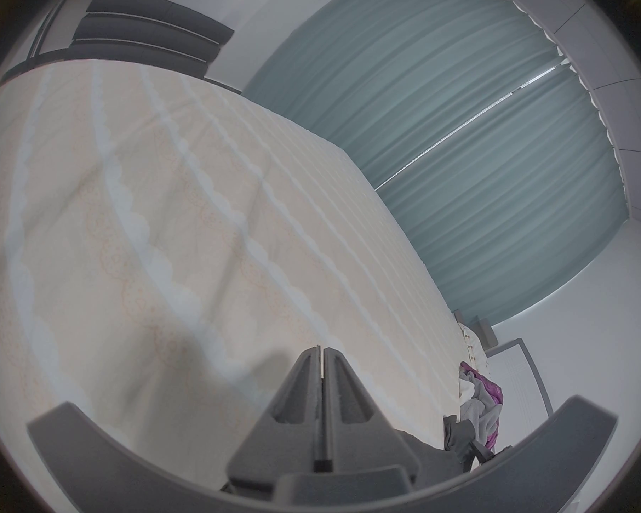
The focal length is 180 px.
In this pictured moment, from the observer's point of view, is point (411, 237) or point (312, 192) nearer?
point (312, 192)

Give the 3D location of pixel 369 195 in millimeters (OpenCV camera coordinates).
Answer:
(223, -277, 798)

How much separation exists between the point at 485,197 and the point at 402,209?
25.73 inches

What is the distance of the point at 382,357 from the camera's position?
204 mm

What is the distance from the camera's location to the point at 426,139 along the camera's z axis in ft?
3.51

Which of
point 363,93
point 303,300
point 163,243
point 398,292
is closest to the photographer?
point 163,243

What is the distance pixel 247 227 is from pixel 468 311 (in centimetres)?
198.0

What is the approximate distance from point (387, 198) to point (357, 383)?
1444 millimetres

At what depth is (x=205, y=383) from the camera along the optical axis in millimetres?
73

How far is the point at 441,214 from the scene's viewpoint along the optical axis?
1.22 metres

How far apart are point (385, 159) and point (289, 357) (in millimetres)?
1457

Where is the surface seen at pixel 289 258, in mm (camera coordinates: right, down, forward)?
(-29, 2, 175)

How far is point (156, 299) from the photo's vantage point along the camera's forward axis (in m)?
0.08

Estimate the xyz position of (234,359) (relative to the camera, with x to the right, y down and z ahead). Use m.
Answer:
(-0.050, 0.059, 0.092)

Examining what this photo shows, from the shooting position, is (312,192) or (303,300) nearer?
(303,300)

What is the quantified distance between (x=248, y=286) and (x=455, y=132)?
158.9cm

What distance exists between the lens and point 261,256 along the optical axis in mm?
149

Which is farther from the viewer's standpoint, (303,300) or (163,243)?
(303,300)

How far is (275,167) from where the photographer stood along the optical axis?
255mm

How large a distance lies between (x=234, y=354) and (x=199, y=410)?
37 mm

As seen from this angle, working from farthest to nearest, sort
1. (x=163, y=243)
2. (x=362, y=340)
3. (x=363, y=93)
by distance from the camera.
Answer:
(x=363, y=93), (x=362, y=340), (x=163, y=243)

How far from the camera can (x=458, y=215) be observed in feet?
3.83

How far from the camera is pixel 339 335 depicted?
0.17 m
